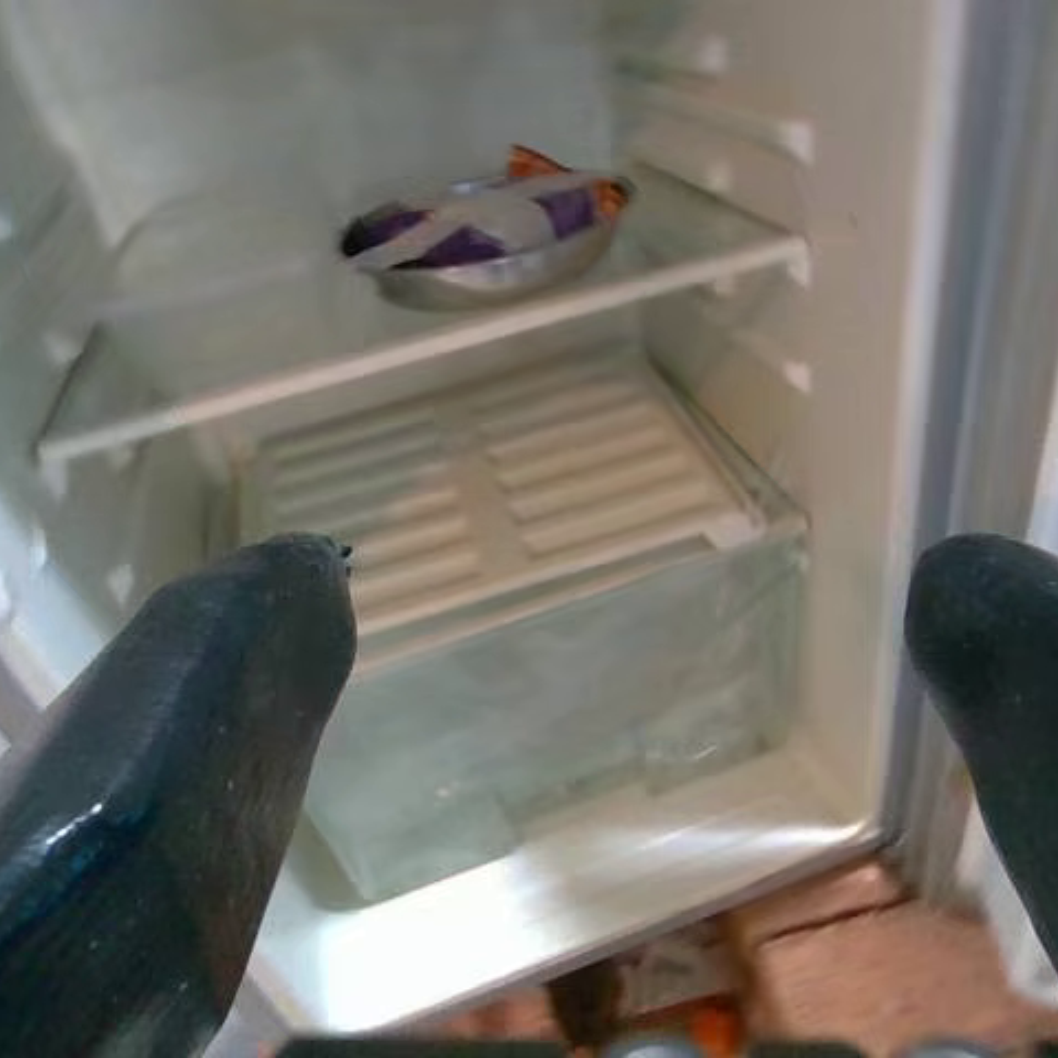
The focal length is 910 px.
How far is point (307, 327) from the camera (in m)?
0.441
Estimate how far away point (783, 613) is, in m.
0.615
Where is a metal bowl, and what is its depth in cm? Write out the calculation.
Pixel: (483, 285)
Edge pixels: (390, 299), (607, 249)
Size in pixels = sqrt((607 - 390)^2 + (299 - 249)^2) = 223 px
Physical size ≈ 11.2 cm
Depth = focal length * physical size / size in pixels = 910 * 11.2 / 223 = 45.7 cm
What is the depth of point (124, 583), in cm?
45.6
